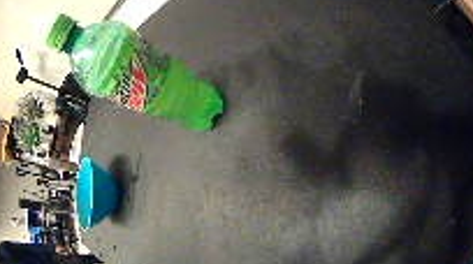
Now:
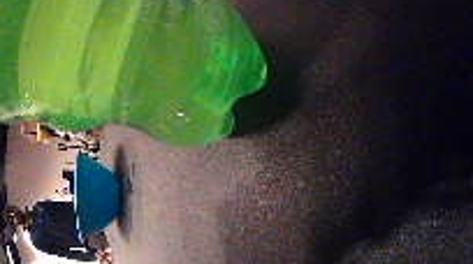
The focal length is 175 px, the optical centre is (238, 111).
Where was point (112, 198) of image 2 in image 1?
[112, 196]
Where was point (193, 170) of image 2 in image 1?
[189, 147]
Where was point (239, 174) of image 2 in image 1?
[210, 142]
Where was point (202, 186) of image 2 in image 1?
[194, 152]
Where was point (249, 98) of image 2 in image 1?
[213, 116]
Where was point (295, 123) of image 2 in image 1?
[228, 122]
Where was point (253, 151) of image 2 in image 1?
[215, 133]
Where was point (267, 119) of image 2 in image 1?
[219, 122]
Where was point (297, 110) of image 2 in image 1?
[228, 118]
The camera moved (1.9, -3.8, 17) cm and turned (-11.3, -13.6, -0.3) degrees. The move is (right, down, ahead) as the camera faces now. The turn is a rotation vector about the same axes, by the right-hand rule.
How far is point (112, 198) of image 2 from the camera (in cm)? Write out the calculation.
In image 1: (112, 196)
Lens distortion: too large to triangulate
Estimated depth ≈ 24.2 cm
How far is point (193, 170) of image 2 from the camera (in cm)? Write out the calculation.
In image 1: (189, 147)
Lens distortion: small
With the camera's turn undone = (189, 147) rotated by (11.3, 13.6, 0.3) degrees = (232, 111)
Parallax in y = 111 − 170 = -59 px
Pixels from centre = 111 − 111 = 0 px
Depth = (focal length × move down − pixels from centre × move ahead) / parallax = (175 × (-3.8) − 0 × 17) / (-59) = (-665 − 0) / (-59) = -665 / (-59) = 11.3 cm
